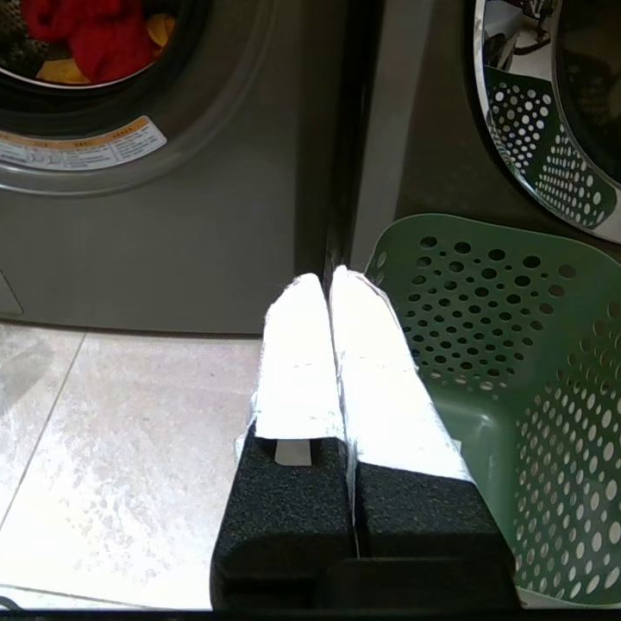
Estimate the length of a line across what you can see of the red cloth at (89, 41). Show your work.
True size ≈ 13.8 cm
Edge pixels: (45, 41), (150, 41)
Apparent size = 150 − 45 = 105 px
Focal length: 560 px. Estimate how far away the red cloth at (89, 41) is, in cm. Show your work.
Depth = focal length × true size / apparent size = 560 × 13.8 / 105 = 73.6 cm
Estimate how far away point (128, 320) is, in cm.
86.7
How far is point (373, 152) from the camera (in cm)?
60.7
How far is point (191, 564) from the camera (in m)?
0.680
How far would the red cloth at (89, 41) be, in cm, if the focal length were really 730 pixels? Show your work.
Depth = focal length × true size / apparent size = 730 × 13.8 / 105 = 95.9 cm
